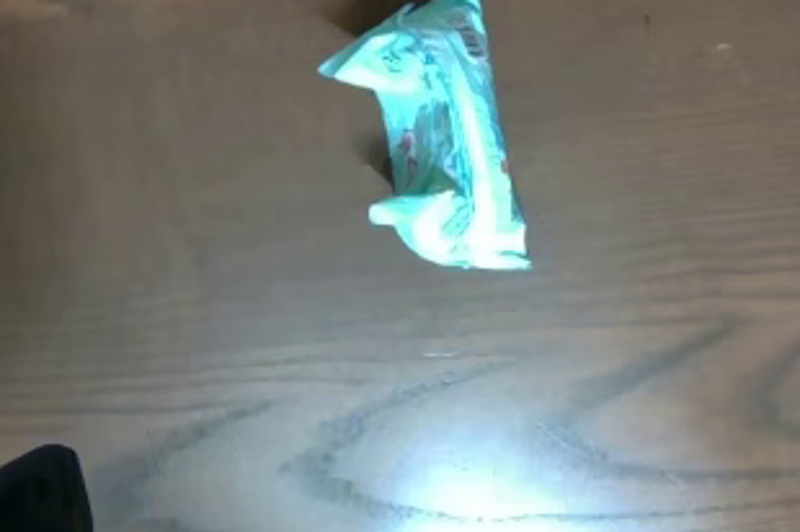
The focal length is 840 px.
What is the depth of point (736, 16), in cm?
39.2
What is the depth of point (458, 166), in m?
0.36
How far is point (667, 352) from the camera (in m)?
0.39
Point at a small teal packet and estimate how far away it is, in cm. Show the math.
Location: (419, 60)
Endpoints: (396, 17), (446, 265)
Span in the image = sqrt((446 - 396)^2 + (265 - 17)^2) = 253 px
True span: about 11.1 cm
Depth = focal length * true span / span in the image = 840 * 11.1 / 253 = 36.9 cm
